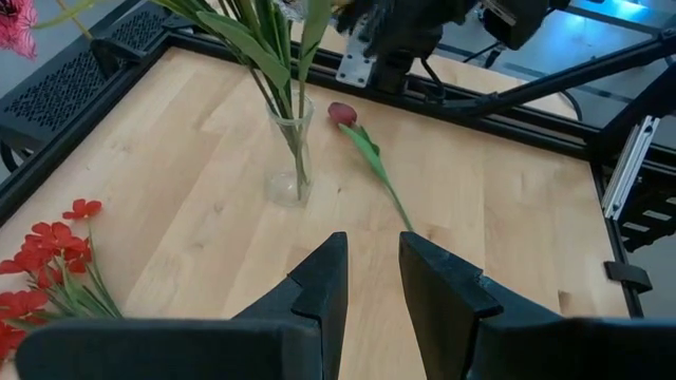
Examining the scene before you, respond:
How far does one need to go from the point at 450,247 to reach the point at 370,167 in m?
0.153

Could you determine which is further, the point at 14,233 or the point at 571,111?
the point at 571,111

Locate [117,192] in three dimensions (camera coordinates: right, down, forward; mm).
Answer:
(-265, -1, 404)

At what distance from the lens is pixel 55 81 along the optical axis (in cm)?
84.6

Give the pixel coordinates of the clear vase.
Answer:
(292, 158)

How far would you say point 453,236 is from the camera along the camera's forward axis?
443mm

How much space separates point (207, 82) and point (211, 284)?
0.325m

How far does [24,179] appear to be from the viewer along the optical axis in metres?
0.377

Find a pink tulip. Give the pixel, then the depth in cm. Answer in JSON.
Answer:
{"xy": [340, 112], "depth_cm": 50.5}

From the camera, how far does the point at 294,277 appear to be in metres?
0.074

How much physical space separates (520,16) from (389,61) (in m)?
0.319

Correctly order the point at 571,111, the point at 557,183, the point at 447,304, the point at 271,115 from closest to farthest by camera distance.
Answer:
the point at 447,304
the point at 271,115
the point at 557,183
the point at 571,111

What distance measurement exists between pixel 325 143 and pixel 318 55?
18.2cm

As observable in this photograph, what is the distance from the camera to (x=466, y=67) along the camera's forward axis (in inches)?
26.08

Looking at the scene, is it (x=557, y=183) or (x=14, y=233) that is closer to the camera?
(x=14, y=233)

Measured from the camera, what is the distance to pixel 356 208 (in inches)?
17.47

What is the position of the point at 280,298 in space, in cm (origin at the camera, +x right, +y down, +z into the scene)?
(-1.1, 2.0, 6.5)

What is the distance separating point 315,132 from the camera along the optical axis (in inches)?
19.97

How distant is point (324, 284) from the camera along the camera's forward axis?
0.070m
